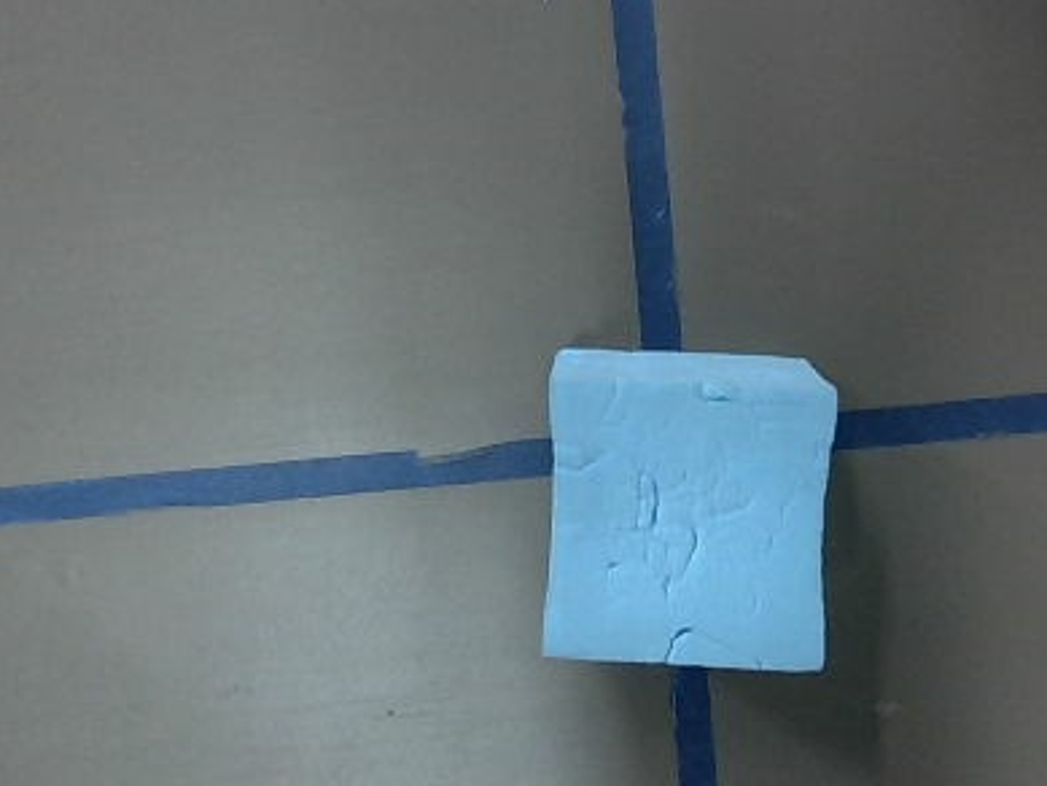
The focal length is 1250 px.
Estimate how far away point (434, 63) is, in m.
0.302
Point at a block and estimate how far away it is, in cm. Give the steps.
Position in the image: (690, 453)
Opposite edges: (555, 503), (821, 515)
Apparent span = sqrt((821 - 555)**2 + (515 - 503)**2) = 266 px
True span ~ 5.4 cm
Depth = focal length * true span / apparent span = 1250 * 5.4 / 266 = 25.4 cm
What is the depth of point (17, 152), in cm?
30.8
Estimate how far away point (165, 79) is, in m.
0.304
